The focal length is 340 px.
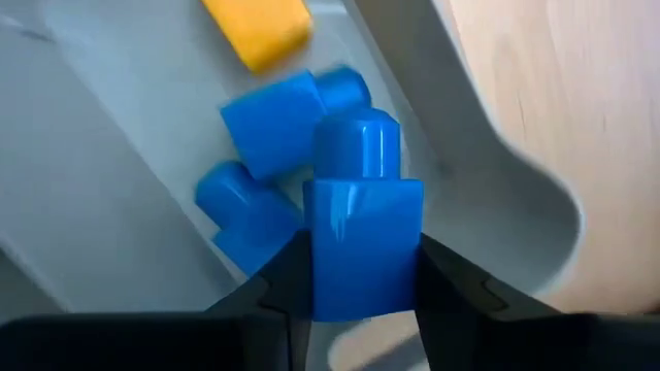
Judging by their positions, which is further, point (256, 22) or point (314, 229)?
point (256, 22)

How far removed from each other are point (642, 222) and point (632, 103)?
0.07m

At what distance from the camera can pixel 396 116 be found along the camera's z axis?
0.546 ft

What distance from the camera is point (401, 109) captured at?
0.545ft

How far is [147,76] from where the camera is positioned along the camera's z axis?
0.15 metres

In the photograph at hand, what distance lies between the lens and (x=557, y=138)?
178mm

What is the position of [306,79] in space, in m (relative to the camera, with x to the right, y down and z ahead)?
(-0.009, -0.039, 0.122)

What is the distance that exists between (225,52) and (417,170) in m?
0.11

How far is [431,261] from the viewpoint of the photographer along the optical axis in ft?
0.27

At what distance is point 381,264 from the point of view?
3.55 inches

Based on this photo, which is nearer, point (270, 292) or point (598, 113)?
point (270, 292)

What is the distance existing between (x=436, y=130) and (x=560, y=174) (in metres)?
0.08

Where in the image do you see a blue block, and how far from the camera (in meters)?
[361, 232], 0.089 meters

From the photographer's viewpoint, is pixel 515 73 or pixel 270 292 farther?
pixel 515 73

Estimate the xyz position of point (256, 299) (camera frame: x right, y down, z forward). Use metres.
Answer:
(-0.014, 0.021, 0.062)

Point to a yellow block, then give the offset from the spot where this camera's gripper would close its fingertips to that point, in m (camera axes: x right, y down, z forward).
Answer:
[259,26], offset (-0.037, -0.078, 0.013)

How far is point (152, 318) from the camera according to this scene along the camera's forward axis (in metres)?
0.03

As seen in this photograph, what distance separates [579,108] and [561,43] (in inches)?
1.40

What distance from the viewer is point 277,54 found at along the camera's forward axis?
13.3 centimetres
